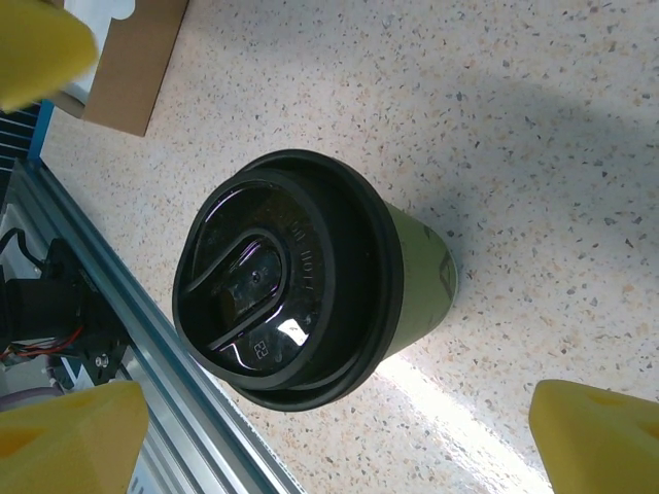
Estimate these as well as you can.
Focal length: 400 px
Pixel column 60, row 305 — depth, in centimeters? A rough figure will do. 40
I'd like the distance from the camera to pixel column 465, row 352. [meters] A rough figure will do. 0.21
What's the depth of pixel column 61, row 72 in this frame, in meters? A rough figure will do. 0.19
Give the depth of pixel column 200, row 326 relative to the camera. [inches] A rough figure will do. 5
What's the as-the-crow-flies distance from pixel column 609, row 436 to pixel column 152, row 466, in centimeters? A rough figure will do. 38
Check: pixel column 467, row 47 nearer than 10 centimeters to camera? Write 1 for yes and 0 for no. 0
